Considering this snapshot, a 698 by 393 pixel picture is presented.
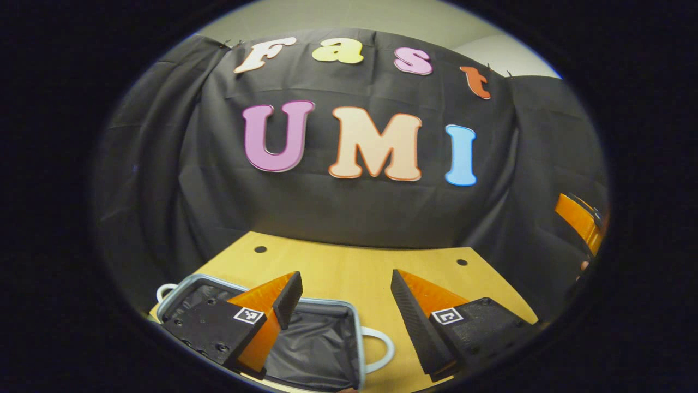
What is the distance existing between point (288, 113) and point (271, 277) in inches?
24.84

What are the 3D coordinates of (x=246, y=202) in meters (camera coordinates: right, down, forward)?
(-0.446, 0.011, 0.666)

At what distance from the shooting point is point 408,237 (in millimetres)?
680

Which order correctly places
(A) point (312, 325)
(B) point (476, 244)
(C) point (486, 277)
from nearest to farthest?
1. (A) point (312, 325)
2. (C) point (486, 277)
3. (B) point (476, 244)

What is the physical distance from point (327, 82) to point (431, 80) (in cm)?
42.5

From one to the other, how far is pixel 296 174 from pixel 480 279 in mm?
820

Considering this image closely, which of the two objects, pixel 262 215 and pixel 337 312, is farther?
pixel 262 215

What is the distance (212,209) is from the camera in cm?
67.9

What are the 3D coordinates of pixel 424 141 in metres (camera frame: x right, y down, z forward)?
(0.277, -0.245, 0.563)

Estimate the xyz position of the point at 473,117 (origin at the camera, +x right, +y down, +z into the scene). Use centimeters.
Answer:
(53.4, -40.2, 52.6)

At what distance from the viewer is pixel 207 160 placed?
0.61 metres

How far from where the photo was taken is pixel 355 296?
0.42 m

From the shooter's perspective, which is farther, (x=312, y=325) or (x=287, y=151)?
(x=287, y=151)

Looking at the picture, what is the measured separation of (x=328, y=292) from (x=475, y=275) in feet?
1.74

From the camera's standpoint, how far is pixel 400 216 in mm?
651

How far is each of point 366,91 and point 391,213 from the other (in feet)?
1.74

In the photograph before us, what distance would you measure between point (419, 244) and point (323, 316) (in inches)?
21.18

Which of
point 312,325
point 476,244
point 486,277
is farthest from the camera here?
point 476,244

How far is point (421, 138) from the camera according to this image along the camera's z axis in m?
0.56

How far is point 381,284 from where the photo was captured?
0.47 meters

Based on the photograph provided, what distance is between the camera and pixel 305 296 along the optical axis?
39.9cm

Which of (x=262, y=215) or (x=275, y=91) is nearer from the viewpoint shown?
(x=275, y=91)

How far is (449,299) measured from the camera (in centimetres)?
8.0
